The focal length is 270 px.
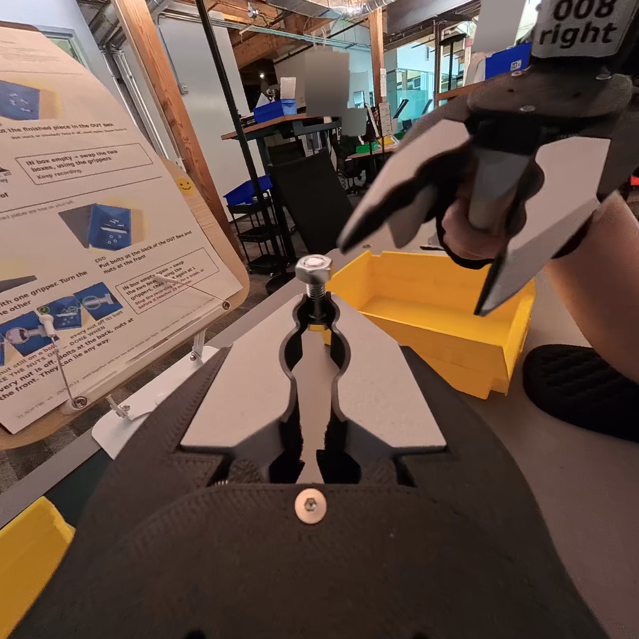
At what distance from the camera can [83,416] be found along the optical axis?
1.538 metres

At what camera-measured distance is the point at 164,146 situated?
3.939 metres

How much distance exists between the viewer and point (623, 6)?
0.399ft

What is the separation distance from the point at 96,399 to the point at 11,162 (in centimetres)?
25.2

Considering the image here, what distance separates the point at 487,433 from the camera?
0.218 feet

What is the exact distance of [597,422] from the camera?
28.2 cm

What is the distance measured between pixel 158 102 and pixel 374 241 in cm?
265.9

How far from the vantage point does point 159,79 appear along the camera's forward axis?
224.5 cm

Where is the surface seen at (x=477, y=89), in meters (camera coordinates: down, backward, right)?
(-0.135, -0.157, 0.093)

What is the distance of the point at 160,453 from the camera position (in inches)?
2.48

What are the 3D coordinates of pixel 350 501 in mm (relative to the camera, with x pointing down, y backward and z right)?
(34, -51, 6)

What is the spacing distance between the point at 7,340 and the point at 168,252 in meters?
0.178

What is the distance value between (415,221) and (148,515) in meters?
0.188

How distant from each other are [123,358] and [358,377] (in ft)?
1.062

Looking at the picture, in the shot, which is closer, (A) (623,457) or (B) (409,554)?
(B) (409,554)

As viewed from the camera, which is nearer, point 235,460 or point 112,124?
point 235,460

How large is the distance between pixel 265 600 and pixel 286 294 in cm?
67.5

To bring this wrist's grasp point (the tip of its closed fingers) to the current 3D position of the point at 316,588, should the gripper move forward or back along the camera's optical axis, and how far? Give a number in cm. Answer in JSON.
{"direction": "back", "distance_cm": 11.2}

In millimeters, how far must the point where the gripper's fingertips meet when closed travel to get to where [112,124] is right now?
389

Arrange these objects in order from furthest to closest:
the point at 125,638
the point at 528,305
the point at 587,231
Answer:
the point at 528,305 → the point at 587,231 → the point at 125,638

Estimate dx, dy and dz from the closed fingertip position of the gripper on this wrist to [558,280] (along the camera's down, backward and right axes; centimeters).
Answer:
(-2.5, -11.8, 24.2)

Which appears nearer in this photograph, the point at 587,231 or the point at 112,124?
the point at 587,231

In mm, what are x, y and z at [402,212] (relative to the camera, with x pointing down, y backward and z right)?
(-64, -160, 50)

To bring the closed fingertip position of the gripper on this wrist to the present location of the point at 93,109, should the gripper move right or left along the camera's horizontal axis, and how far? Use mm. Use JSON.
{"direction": "left", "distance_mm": 274}

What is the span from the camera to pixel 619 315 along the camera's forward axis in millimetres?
248

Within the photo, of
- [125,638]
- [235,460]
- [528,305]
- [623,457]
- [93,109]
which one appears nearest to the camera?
[125,638]

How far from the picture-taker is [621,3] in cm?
12.1
